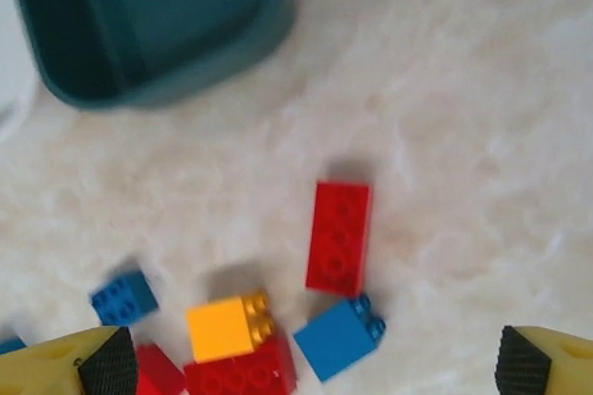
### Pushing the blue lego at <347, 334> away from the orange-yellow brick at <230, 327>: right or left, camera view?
right

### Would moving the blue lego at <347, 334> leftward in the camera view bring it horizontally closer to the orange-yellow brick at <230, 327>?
yes

